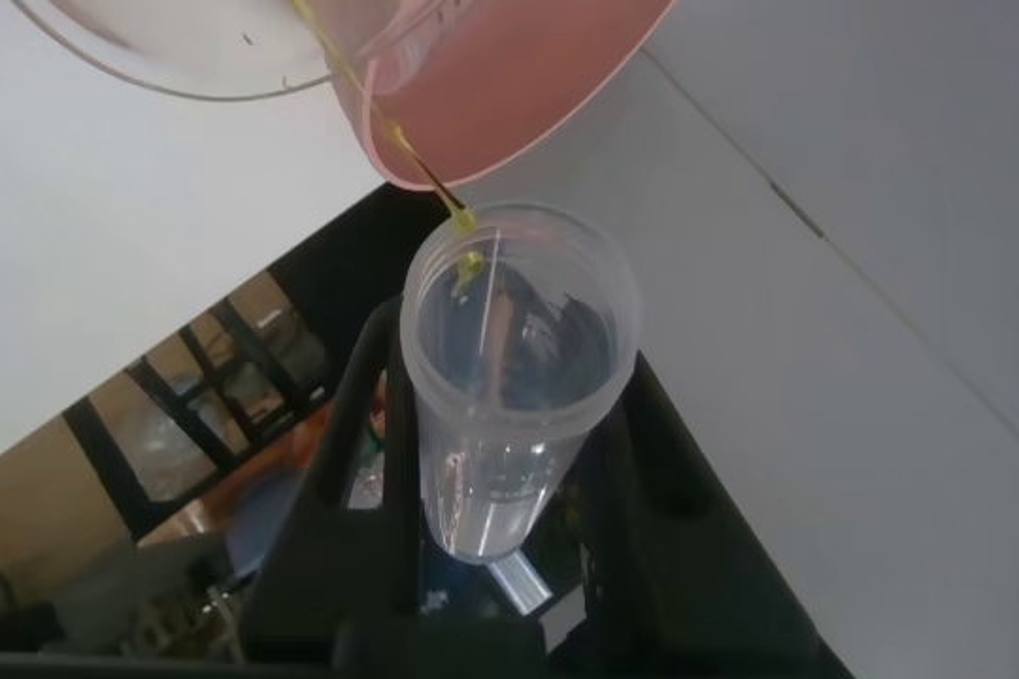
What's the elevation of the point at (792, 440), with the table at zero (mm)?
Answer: About 292 mm.
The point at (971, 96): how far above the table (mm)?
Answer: About 173 mm.
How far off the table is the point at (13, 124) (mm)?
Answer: About 0 mm.
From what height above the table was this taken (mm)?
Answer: About 167 mm.
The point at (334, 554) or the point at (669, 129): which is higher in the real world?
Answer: The point at (334, 554).
